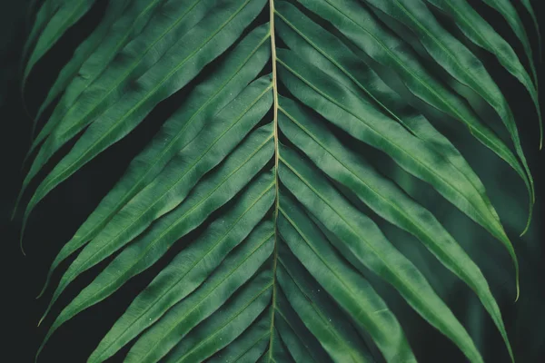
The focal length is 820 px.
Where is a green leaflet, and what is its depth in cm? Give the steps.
Pixel: (176, 133)
Endpoints: (42, 291), (267, 30)
Span in pixels = √((267 - 42)² + (291 - 30)²) = 345 px
Actual span ≈ 16.0 cm
Depth = focal length · actual span / span in pixels = 820 · 16.0 / 345 = 38.0 cm
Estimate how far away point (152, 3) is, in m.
0.391
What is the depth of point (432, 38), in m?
0.381
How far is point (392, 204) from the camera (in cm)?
36.6
